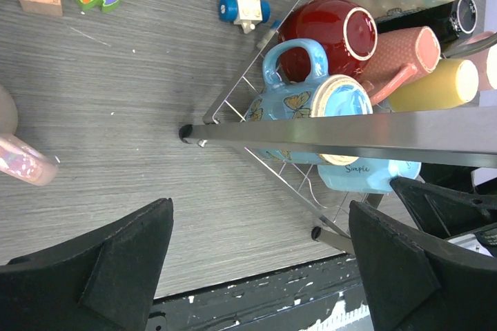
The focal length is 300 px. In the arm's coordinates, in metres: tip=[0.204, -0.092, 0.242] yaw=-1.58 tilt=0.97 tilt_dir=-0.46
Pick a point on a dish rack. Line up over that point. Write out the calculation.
Dish rack: pixel (416, 136)
Going straight down, the gripper lands at: (155, 176)
Error right in the picture ~ 0.033 m
Error up in the picture ~ 0.031 m
Picture right, in the arm's axes = (cos(yaw), sin(yaw)) = (cos(-1.58), sin(-1.58)) = (-0.009, -1.000)
Picture up, in the arm's axes = (-sin(yaw), cos(yaw)) = (1.000, -0.009)
Move = error right * picture right + error up * picture up = 0.033 * (-0.009, -1.000) + 0.031 * (1.000, -0.009) = (0.031, -0.033) m
New position = tip + move = (0.204, -0.092) + (0.031, -0.033) = (0.235, -0.125) m
Distance to move = sqrt(0.031**2 + (-0.033)**2) = 0.045 m
Lined up to begin with (within 0.02 m)? 0.045 >= 0.02, so no
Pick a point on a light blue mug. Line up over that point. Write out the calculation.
Light blue mug: pixel (365, 176)
Going straight down, the gripper lands at: (155, 176)
Error right in the picture ~ 0.209 m
Error up in the picture ~ 0.000 m
Picture right, in the arm's axes = (cos(yaw), sin(yaw)) = (cos(-1.58), sin(-1.58)) = (-0.009, -1.000)
Picture up, in the arm's axes = (-sin(yaw), cos(yaw)) = (1.000, -0.009)
Move = error right * picture right + error up * picture up = 0.209 * (-0.009, -1.000) + 0.000 * (1.000, -0.009) = (-0.002, -0.209) m
New position = tip + move = (0.204, -0.092) + (-0.002, -0.209) = (0.202, -0.301) m
Distance to move = sqrt((-0.002)**2 + (-0.209)**2) = 0.209 m
Lined up to begin with (within 0.02 m)? 0.209 >= 0.02, so no
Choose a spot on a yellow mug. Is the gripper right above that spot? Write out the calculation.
Yellow mug: pixel (446, 89)
Going straight down, the gripper lands at: (155, 176)
Error right in the picture ~ 0.353 m
Error up in the picture ~ 0.115 m
Picture right, in the arm's axes = (cos(yaw), sin(yaw)) = (cos(-1.58), sin(-1.58)) = (-0.009, -1.000)
Picture up, in the arm's axes = (-sin(yaw), cos(yaw)) = (1.000, -0.009)
Move = error right * picture right + error up * picture up = 0.353 * (-0.009, -1.000) + 0.115 * (1.000, -0.009) = (0.112, -0.354) m
New position = tip + move = (0.204, -0.092) + (0.112, -0.354) = (0.316, -0.446) m
Distance to move = sqrt(0.112**2 + (-0.354)**2) = 0.371 m
Lined up (within 0.02 m)? 0.371 >= 0.02, so no
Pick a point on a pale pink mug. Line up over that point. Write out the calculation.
Pale pink mug: pixel (406, 58)
Going straight down, the gripper lands at: (155, 176)
Error right in the picture ~ 0.257 m
Error up in the picture ~ 0.140 m
Picture right, in the arm's axes = (cos(yaw), sin(yaw)) = (cos(-1.58), sin(-1.58)) = (-0.009, -1.000)
Picture up, in the arm's axes = (-sin(yaw), cos(yaw)) = (1.000, -0.009)
Move = error right * picture right + error up * picture up = 0.257 * (-0.009, -1.000) + 0.140 * (1.000, -0.009) = (0.138, -0.258) m
New position = tip + move = (0.204, -0.092) + (0.138, -0.258) = (0.342, -0.350) m
Distance to move = sqrt(0.138**2 + (-0.258)**2) = 0.293 m
Lined up to begin with (within 0.02 m)? 0.293 >= 0.02, so no
